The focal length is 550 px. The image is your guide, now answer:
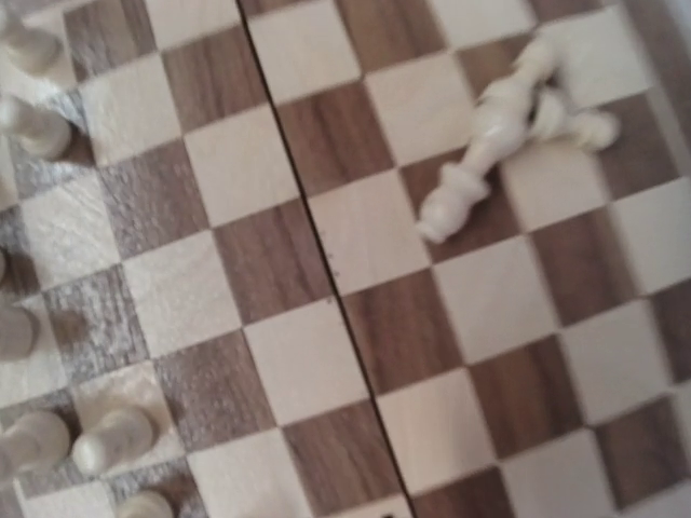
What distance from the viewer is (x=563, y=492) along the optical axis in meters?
0.151

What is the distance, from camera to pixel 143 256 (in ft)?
0.528

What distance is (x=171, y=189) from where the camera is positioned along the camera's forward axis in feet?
0.533

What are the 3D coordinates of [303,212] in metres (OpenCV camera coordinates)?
(-0.011, -0.014, 0.161)

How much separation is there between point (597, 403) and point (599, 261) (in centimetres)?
4.3

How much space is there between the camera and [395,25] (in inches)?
6.52

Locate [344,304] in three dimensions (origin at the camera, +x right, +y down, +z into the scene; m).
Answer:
(0.001, 0.013, 0.158)

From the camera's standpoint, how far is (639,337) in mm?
155

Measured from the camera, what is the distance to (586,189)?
16.0cm

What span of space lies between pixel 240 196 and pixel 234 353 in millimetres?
46

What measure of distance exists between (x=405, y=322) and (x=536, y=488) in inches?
2.52

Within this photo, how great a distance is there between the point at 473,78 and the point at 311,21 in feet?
0.177

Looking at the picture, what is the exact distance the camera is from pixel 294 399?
0.511 ft

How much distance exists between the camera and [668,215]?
15.9 cm

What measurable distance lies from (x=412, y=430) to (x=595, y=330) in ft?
0.204

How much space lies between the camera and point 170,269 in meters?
0.160

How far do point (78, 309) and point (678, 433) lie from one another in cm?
19.1

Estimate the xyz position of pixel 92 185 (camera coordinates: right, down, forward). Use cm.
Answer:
(-7.8, -2.3, 16.4)
